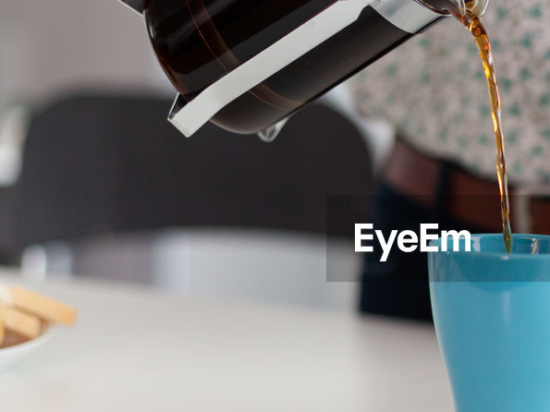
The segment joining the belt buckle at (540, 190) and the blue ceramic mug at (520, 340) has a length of 0.307 m.
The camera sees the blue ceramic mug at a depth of 0.727 m.
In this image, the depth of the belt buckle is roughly 1.025 m.
